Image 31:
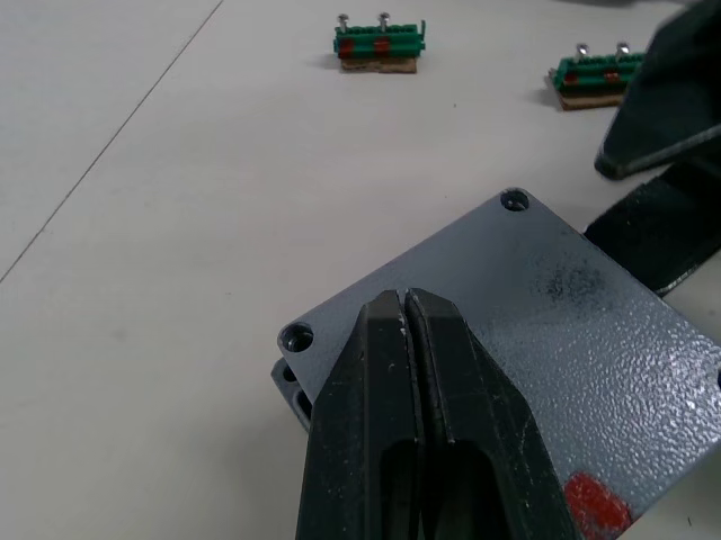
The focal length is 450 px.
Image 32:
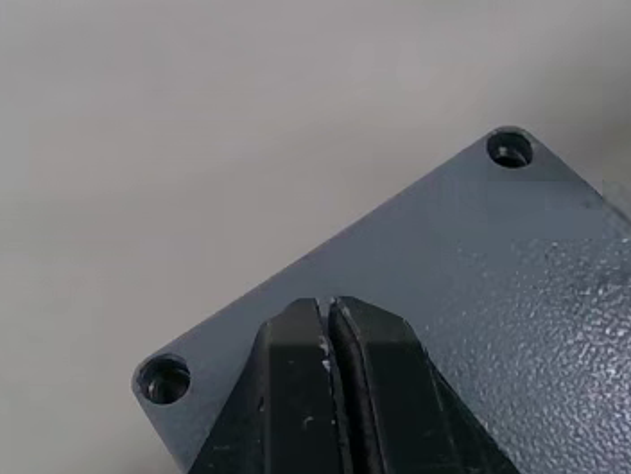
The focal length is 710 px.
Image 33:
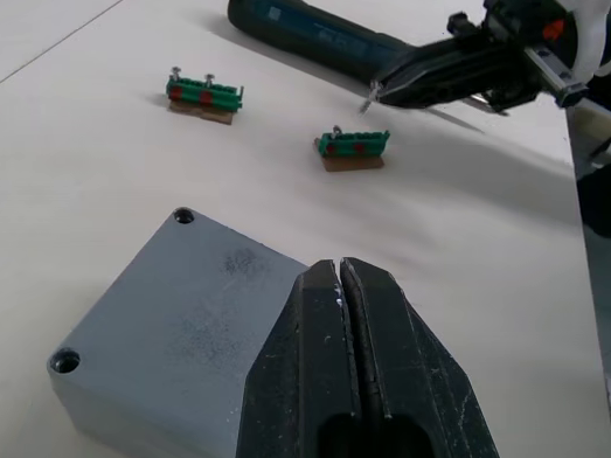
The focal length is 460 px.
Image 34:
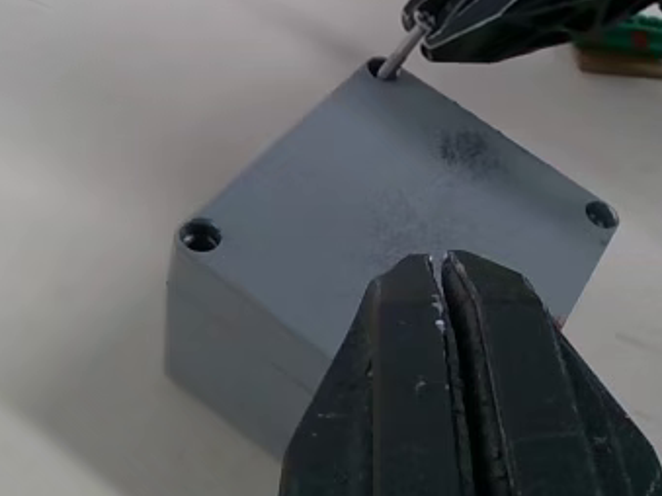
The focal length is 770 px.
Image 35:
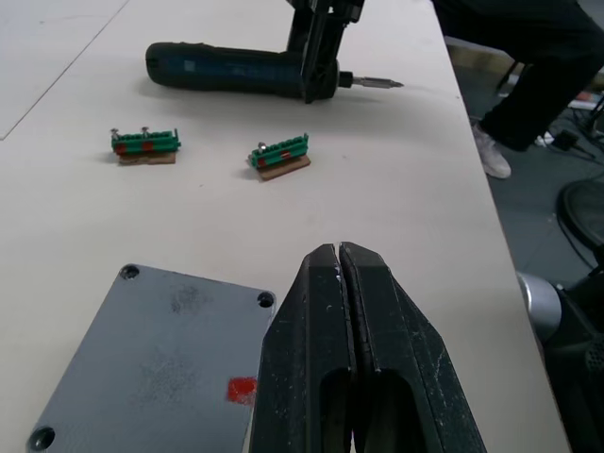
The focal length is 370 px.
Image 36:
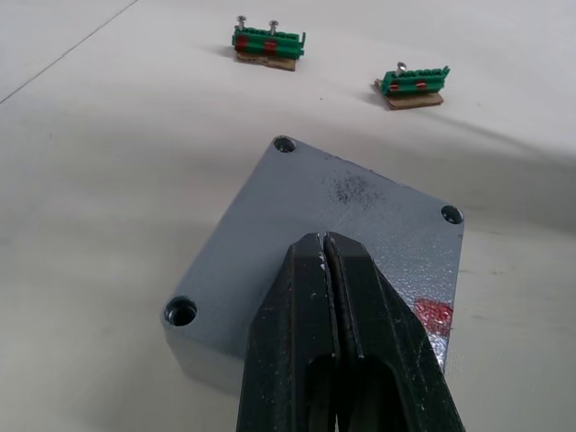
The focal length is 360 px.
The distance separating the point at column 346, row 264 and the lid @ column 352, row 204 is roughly 43 millimetres.
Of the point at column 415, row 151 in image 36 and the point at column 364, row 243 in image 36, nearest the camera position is the point at column 364, row 243 in image 36.
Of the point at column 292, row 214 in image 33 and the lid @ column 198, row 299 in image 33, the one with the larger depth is the point at column 292, row 214 in image 33.
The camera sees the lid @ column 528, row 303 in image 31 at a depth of 106 millimetres.
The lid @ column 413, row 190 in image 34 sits 172 millimetres from the camera.
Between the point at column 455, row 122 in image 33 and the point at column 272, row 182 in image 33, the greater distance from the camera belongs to the point at column 455, row 122 in image 33.
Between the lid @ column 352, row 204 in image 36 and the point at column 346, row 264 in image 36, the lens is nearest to the point at column 346, row 264 in image 36.
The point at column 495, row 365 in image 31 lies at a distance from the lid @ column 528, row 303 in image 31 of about 36 millimetres.
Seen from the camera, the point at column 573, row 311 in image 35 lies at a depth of 347 millimetres.
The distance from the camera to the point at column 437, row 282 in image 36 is 107 millimetres.
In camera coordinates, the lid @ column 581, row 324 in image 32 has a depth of 106 millimetres.
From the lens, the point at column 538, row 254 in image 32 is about 112 millimetres away.
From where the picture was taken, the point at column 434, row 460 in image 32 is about 65 millimetres away.
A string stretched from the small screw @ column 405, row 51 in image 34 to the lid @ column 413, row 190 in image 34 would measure 38 millimetres.
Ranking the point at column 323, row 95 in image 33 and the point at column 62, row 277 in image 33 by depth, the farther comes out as the point at column 323, row 95 in image 33.
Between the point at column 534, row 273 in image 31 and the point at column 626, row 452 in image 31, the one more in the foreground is the point at column 626, row 452 in image 31.
